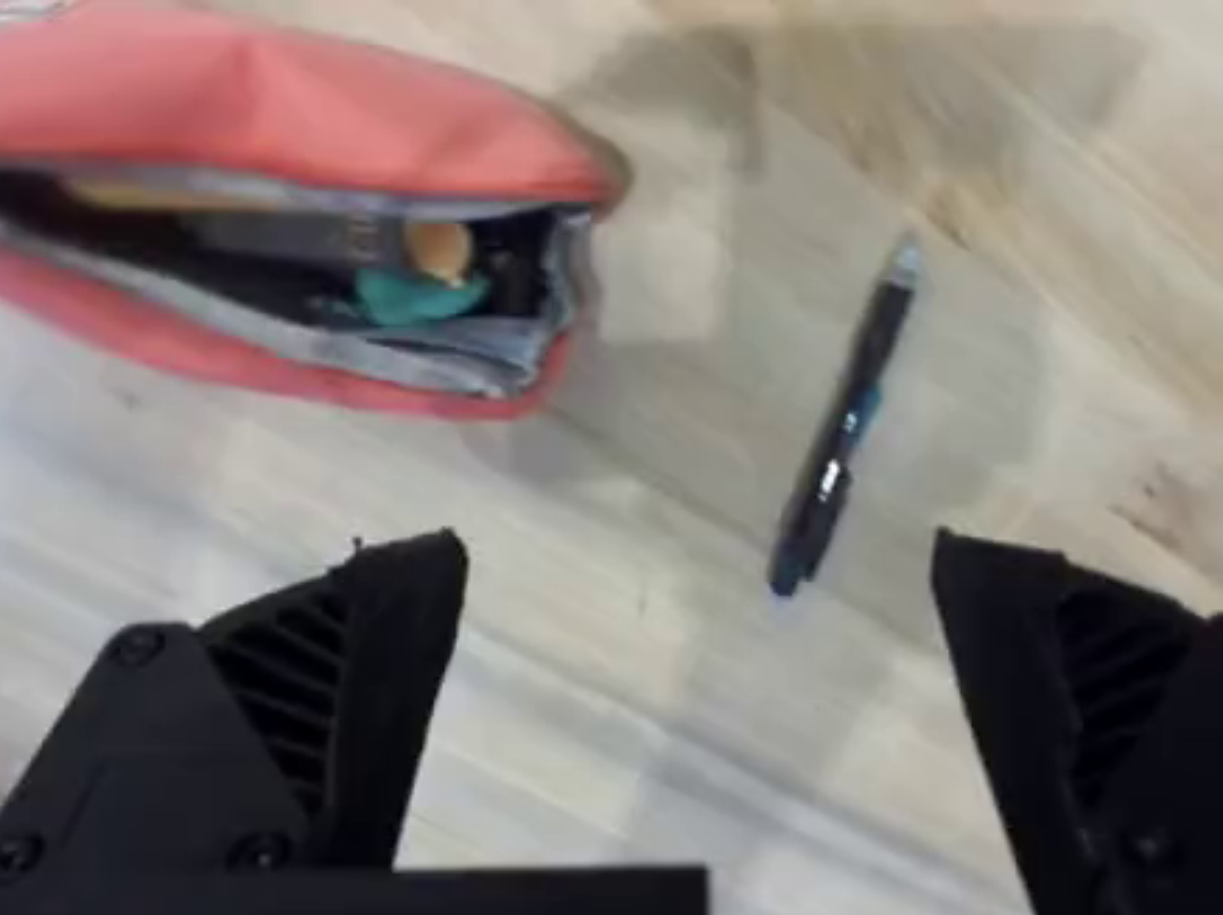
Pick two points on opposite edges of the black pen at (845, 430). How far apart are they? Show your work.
Actual size ≈ 13.9 cm
Opposite edges: (779, 595), (918, 250)
Size in pixels = sqrt((918 - 779)^2 + (595 - 250)^2) = 372 px
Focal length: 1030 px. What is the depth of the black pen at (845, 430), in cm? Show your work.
Distance from the camera = focal length * actual size / size in pixels = 1030 * 13.9 / 372 = 38.5 cm
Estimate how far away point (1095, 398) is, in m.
0.388
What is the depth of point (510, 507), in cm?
38.9
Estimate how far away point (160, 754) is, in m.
0.121
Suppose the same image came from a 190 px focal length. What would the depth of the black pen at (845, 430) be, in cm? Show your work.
Distance from the camera = focal length * actual size / size in pixels = 190 * 13.9 / 372 = 7.1 cm
